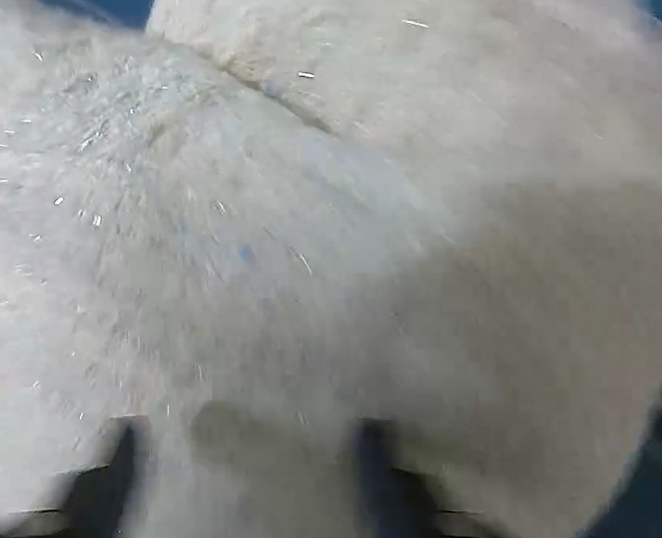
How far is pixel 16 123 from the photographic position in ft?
0.56

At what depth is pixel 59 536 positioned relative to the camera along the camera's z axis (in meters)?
0.06

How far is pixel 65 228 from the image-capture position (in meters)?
0.17

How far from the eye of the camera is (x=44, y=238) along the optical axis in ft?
0.57

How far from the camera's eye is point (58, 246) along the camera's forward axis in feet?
0.57

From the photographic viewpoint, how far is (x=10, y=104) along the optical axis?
0.562ft
